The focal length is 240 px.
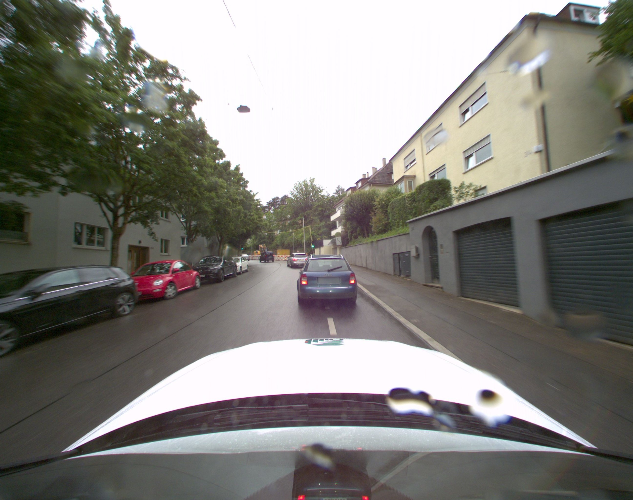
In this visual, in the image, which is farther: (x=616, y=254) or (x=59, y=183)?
(x=59, y=183)

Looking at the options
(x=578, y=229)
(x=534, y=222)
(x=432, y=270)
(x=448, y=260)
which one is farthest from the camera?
(x=432, y=270)

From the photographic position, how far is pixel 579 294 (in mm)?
3938

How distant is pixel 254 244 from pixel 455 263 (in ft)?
227

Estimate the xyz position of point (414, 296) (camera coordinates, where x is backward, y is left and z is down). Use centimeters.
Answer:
(-717, -284, 143)

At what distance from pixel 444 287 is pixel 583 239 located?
13.8 ft

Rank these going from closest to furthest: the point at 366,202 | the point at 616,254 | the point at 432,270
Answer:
1. the point at 616,254
2. the point at 432,270
3. the point at 366,202

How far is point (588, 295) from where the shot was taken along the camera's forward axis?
150 inches

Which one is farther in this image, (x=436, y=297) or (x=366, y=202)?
(x=366, y=202)

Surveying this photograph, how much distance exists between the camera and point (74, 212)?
12015 mm

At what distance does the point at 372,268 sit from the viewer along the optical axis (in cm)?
1636

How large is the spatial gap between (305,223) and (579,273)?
182 feet

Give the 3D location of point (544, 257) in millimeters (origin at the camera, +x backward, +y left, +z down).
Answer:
(-4493, -4244, 165)

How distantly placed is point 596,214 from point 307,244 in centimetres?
4513

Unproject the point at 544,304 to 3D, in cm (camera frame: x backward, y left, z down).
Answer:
(-443, -419, 104)

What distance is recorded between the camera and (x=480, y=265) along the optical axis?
251 inches

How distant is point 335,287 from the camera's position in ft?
20.0

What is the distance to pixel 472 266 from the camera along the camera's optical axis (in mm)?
6704

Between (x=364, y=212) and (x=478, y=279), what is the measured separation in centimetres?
1519

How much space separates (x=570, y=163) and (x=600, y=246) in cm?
136

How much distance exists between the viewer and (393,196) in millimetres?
17621

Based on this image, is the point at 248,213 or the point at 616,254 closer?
the point at 616,254

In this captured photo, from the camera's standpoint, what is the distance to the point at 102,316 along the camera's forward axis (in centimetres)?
659
